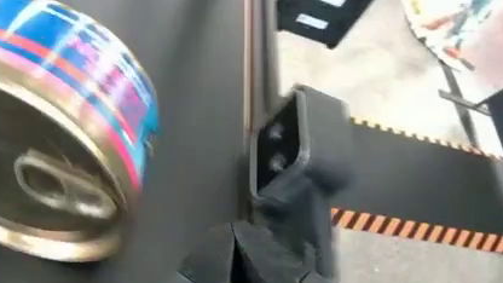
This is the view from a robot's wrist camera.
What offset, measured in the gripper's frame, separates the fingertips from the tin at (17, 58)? 5 centimetres to the left, 5 centimetres up, 0 centimetres forward
